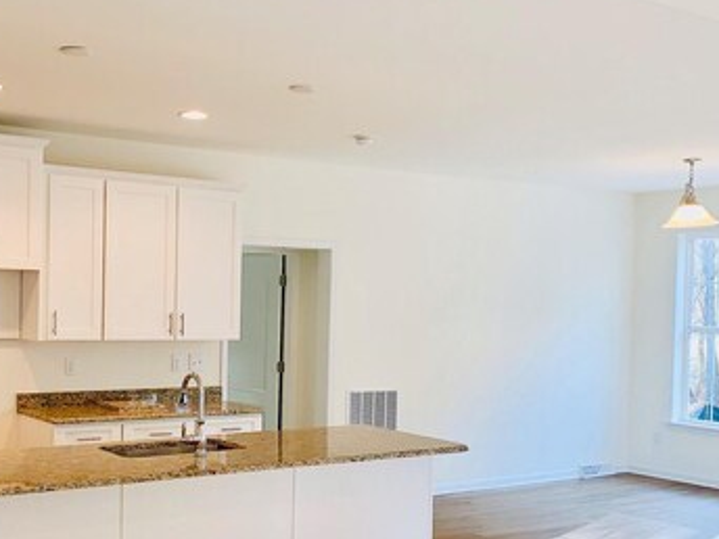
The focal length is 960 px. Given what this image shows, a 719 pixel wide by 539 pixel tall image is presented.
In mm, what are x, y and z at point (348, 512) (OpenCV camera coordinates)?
(-57, 1201, 4666)

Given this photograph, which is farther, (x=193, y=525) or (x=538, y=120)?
(x=538, y=120)

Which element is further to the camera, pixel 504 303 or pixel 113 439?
pixel 504 303

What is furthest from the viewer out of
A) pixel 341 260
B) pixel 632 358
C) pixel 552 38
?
pixel 632 358

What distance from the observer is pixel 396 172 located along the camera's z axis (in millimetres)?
7677

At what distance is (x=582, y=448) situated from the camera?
896 cm

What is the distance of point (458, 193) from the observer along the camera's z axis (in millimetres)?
8103

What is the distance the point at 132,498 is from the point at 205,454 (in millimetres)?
491

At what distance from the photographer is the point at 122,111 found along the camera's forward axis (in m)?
5.32

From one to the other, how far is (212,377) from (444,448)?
89.1 inches

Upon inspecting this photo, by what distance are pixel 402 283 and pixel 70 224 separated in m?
2.97

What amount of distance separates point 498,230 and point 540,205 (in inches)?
21.6

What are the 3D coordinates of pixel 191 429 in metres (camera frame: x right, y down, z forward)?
(-1.05, 1.00, 5.86)

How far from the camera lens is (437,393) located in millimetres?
7924

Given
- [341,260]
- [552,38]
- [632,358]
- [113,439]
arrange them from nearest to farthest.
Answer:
[552,38] < [113,439] < [341,260] < [632,358]

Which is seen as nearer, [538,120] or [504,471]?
[538,120]

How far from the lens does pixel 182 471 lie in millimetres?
3980

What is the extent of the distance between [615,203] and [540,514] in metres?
3.34

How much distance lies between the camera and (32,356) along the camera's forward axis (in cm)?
585

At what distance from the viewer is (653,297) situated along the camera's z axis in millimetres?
9231

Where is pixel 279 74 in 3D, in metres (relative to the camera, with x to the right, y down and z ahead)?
(-0.38, -0.89, 4.47)

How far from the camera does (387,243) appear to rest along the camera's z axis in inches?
301

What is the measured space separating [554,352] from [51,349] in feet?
15.3
